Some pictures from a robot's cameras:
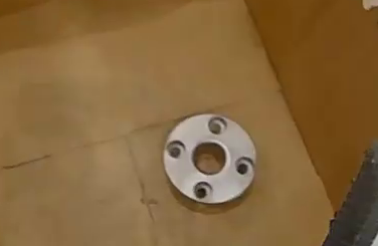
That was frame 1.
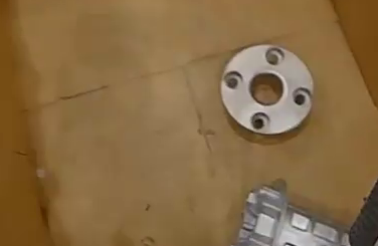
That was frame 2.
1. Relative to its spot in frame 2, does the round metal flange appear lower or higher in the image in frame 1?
lower
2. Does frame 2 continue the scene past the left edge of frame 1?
yes
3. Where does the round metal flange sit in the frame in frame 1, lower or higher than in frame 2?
lower
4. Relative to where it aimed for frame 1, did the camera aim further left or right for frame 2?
left
